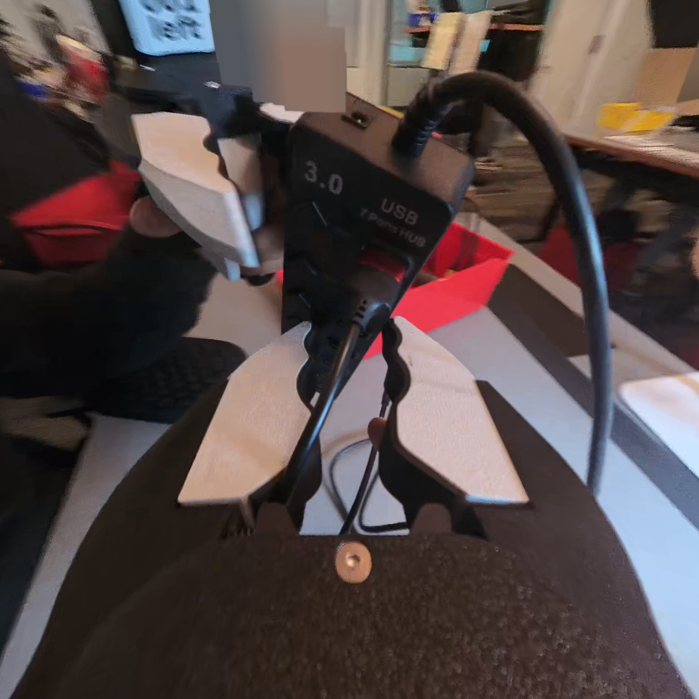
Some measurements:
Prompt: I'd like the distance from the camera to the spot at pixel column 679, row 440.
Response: around 33.7 cm

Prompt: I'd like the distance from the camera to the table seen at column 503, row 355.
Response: around 43.5 cm

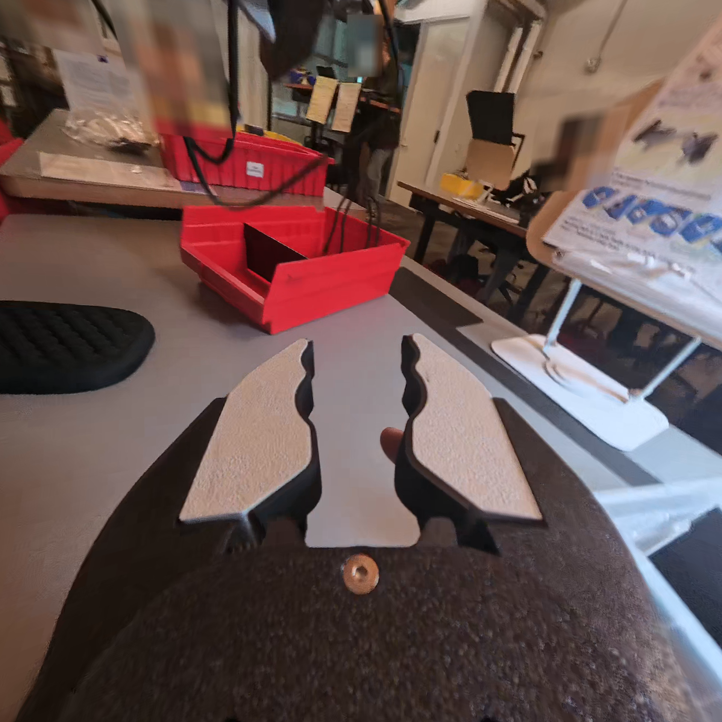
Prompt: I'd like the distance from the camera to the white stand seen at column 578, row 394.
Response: around 43.9 cm

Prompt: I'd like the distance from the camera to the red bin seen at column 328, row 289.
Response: around 42.9 cm

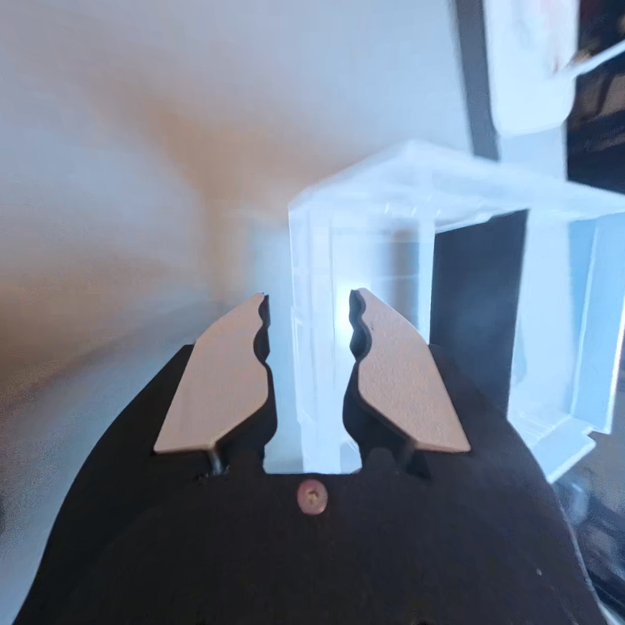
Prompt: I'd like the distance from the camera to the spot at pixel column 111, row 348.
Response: around 15.0 cm

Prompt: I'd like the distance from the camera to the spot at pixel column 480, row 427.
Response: around 6.6 cm

